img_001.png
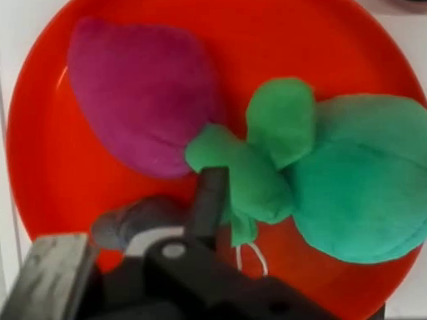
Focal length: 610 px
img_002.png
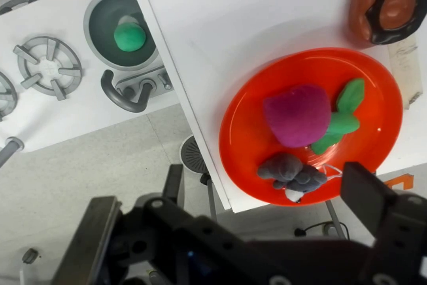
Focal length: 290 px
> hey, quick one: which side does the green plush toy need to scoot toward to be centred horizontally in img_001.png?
left
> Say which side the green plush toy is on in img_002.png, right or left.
left
